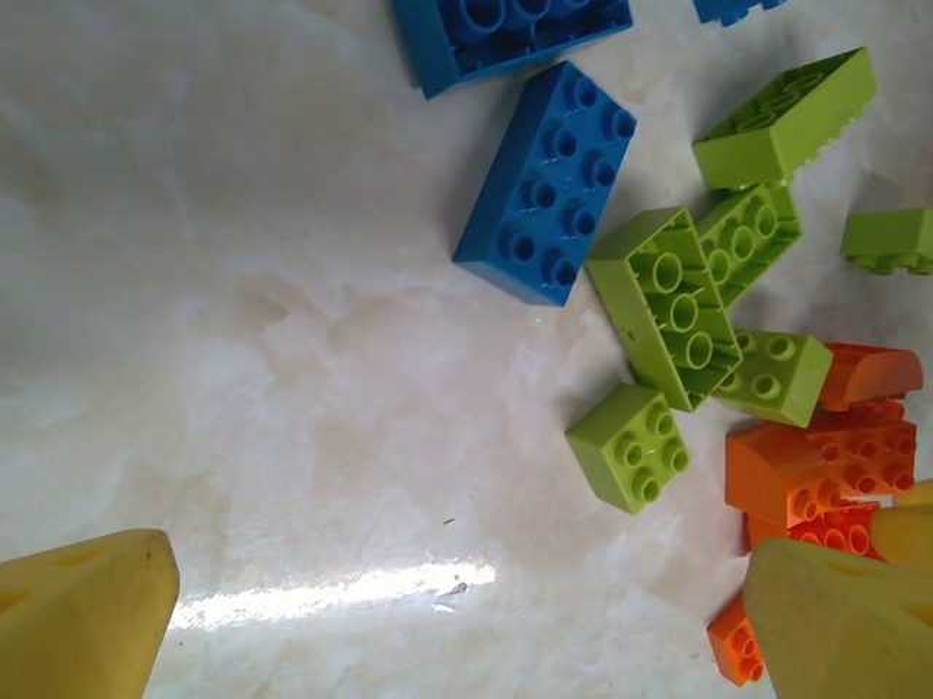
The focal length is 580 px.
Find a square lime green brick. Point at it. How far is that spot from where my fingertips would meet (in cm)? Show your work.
Where the fingertips would meet: pixel (461, 563), depth ≈ 9.4 cm
Square lime green brick: pixel (776, 386), depth ≈ 21.1 cm
Ahead = object depth - fingertip depth = 21.1 - 9.4 = 11.7 cm
Right of the fingertips ≈ 11.8 cm
Down from the fingertips ≈ -2.2 cm
Total distance = sqrt(ahead^2 + right^2 + down^2) = sqrt(11.7^2 + 11.8^2 + (-2.2)^2) = 16.8 cm
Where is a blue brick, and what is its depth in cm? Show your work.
Location: (526, 241)
Edge pixels: (505, 290), (592, 81)
Span in pixels = sqrt((592 - 505)^2 + (290 - 81)^2) = 226 px
True span ≈ 6.4 cm
Distance = focal length * true span / span in pixels = 580 * 6.4 / 226 = 16.4 cm
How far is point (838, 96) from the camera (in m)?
0.203
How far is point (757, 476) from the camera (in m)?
0.235
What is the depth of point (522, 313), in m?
0.188
